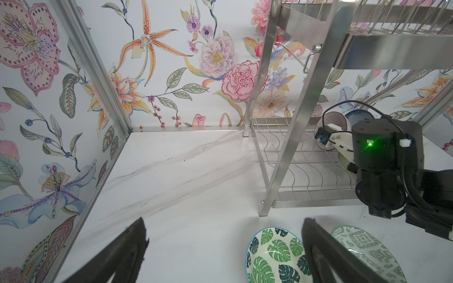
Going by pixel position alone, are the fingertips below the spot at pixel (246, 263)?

no

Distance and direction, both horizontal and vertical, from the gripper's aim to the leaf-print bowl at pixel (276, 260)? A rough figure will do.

right 11cm and down 26cm

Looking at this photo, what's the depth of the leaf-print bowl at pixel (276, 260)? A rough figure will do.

about 32cm

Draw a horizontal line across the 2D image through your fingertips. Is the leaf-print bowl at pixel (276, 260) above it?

no

